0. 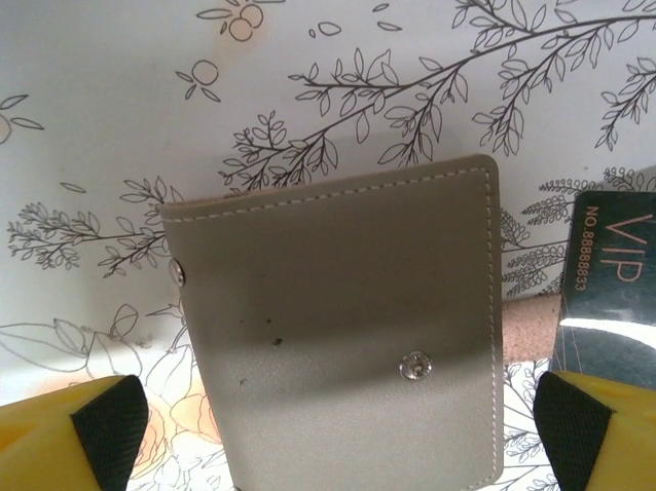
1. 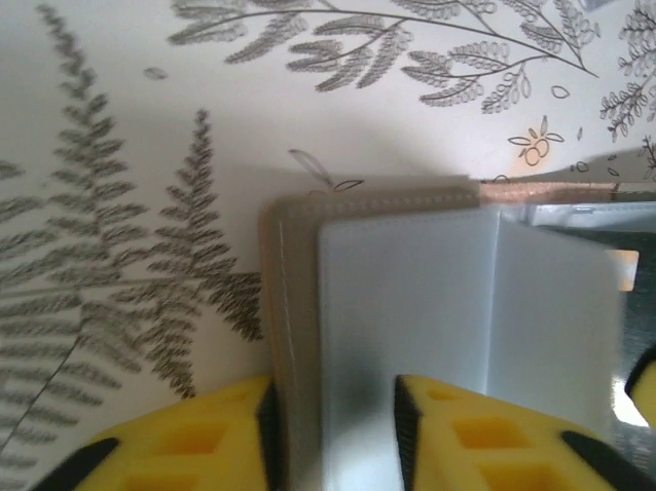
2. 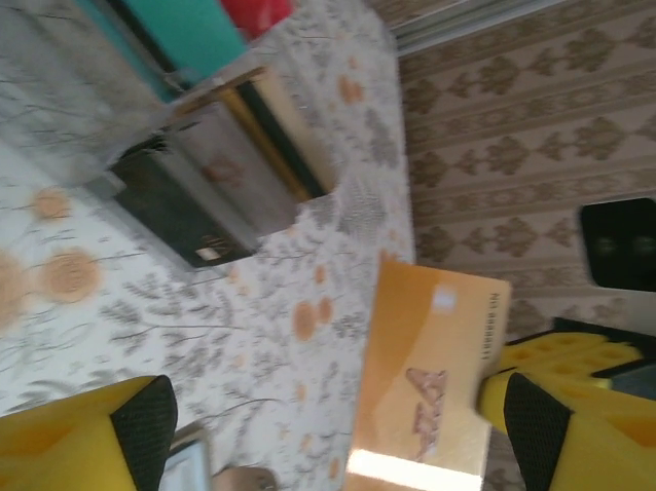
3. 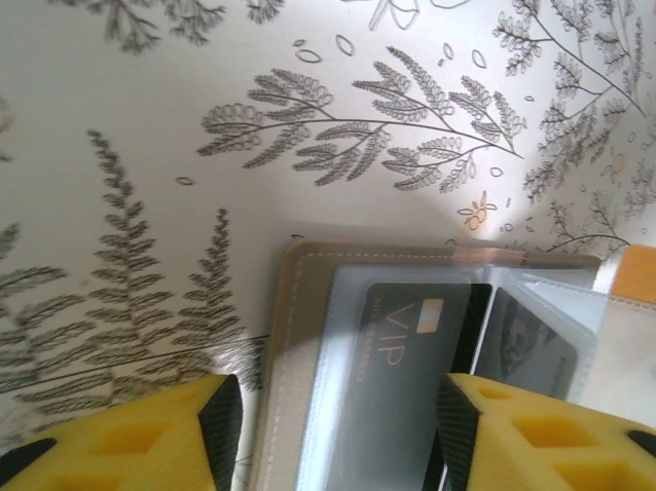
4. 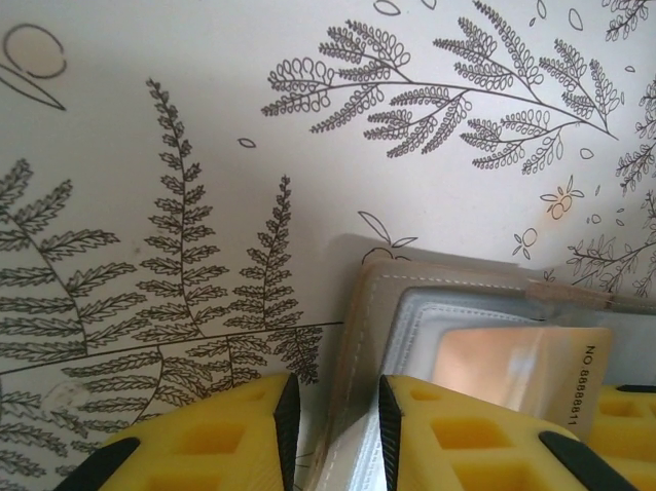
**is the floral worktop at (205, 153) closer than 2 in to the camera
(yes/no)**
No.

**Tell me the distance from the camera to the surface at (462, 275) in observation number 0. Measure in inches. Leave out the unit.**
4.0

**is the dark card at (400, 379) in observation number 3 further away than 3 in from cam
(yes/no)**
Yes.

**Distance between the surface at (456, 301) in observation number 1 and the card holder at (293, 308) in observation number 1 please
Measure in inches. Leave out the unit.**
1.8

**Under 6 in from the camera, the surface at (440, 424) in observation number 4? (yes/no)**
Yes.

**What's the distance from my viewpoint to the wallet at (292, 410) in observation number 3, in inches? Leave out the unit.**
4.3

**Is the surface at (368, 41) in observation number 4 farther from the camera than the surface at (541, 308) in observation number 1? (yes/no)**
No.

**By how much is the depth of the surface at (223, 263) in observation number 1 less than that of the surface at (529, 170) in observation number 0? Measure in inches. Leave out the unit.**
0.9

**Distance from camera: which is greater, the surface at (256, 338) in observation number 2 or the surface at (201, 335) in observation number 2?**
surface at (256, 338) in observation number 2

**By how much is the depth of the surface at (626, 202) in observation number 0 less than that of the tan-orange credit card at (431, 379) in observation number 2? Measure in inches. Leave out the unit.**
1.1

